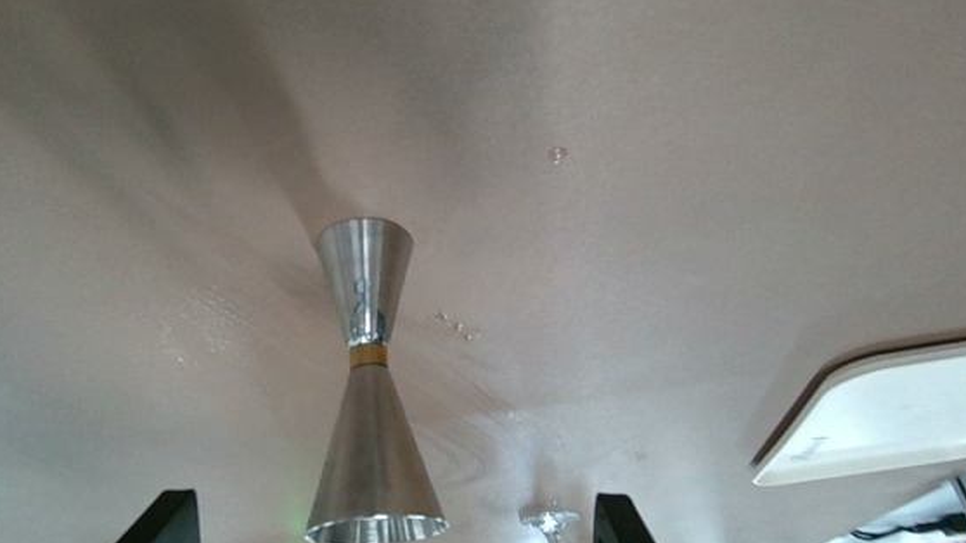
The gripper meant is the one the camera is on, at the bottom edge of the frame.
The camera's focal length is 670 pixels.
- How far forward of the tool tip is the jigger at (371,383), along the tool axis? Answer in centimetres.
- 7.9 cm forward.
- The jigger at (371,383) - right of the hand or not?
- no
